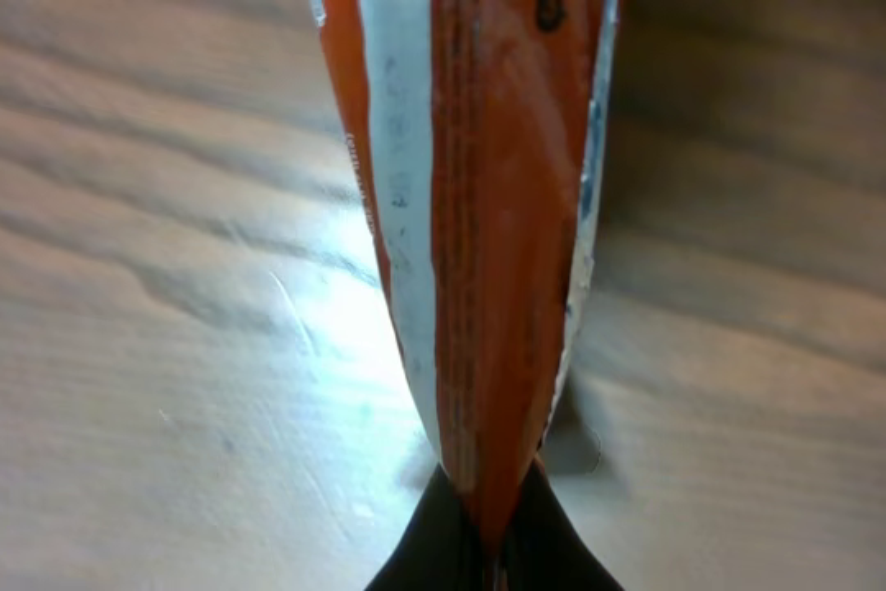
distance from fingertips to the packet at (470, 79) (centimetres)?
I estimate 6.9 centimetres.
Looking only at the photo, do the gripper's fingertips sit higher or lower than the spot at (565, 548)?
The gripper's fingertips are higher in the photo.
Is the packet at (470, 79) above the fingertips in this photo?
Yes.
